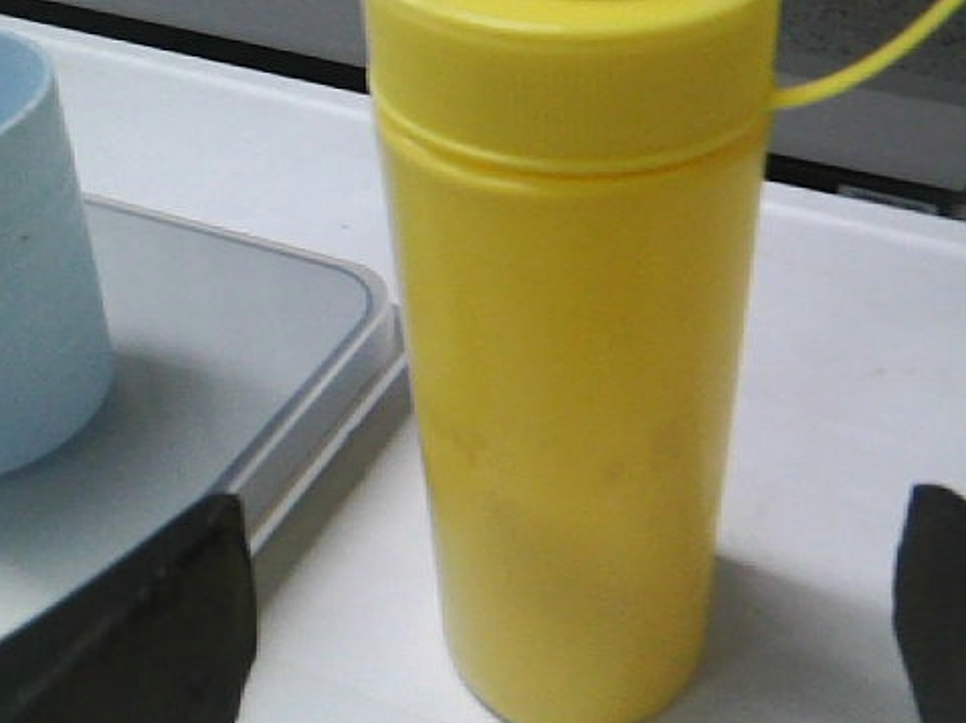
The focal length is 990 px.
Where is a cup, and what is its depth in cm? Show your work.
Location: (21, 328)
Edge pixels: (23, 41), (23, 463)
Span in pixels = 463 - 41 = 422 px
True span ≈ 9.3 cm
Distance = focal length * true span / span in pixels = 990 * 9.3 / 422 = 21.8 cm
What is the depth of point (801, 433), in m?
0.294
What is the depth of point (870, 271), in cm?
35.8
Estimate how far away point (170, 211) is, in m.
0.387
